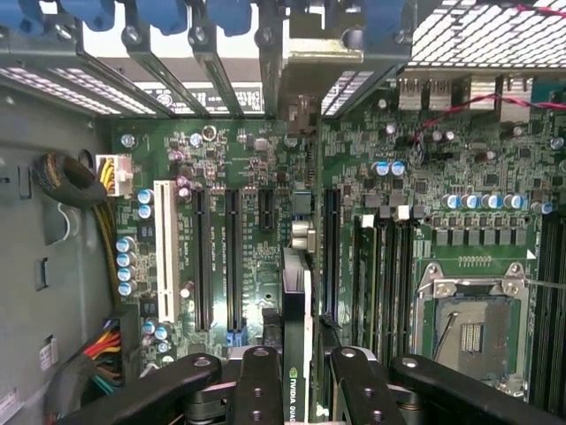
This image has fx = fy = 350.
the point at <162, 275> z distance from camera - 0.212 m
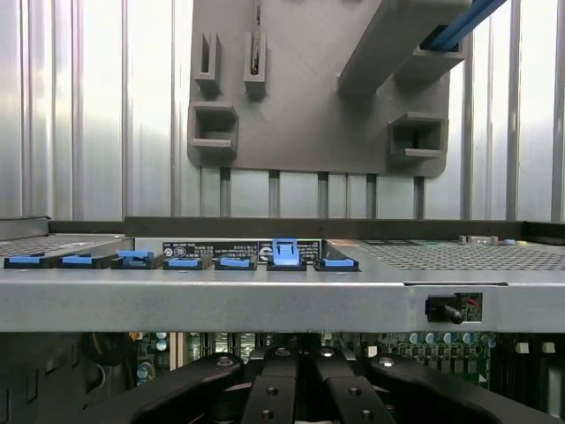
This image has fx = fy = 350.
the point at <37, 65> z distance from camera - 0.274 m
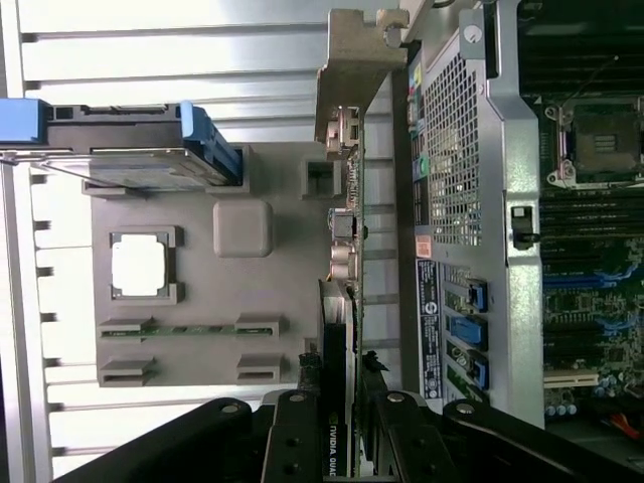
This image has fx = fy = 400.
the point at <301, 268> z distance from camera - 0.344 m
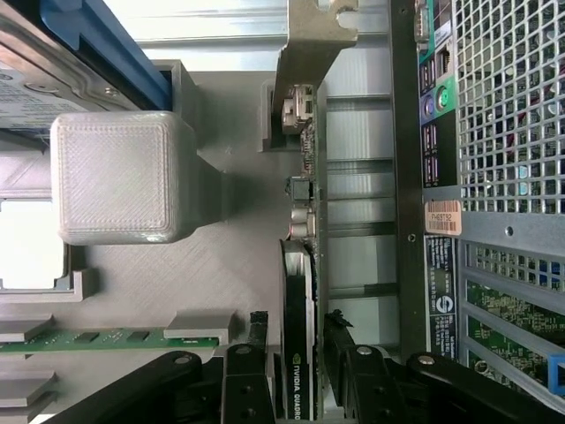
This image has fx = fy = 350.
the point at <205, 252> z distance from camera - 0.215 m
